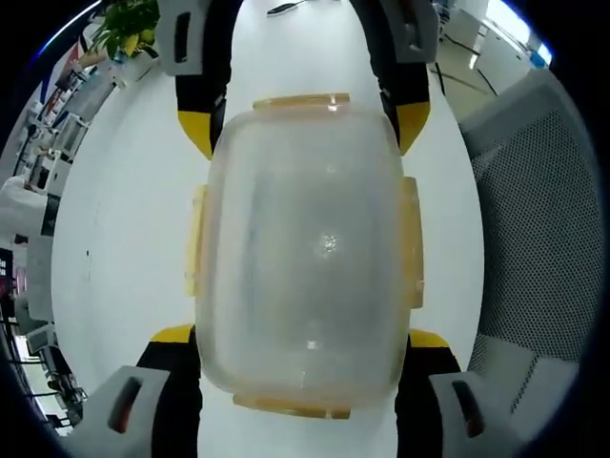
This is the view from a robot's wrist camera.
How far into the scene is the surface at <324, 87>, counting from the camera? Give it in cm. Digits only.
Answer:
19.8
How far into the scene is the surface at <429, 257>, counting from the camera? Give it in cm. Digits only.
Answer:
14.6
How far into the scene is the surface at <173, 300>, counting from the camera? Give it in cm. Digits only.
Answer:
17.7
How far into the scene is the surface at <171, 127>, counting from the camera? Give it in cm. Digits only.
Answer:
23.5
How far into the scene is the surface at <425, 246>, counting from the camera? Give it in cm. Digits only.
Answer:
14.9
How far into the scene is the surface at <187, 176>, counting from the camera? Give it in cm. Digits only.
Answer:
20.3
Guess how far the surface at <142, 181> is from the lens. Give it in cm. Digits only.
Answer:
22.2
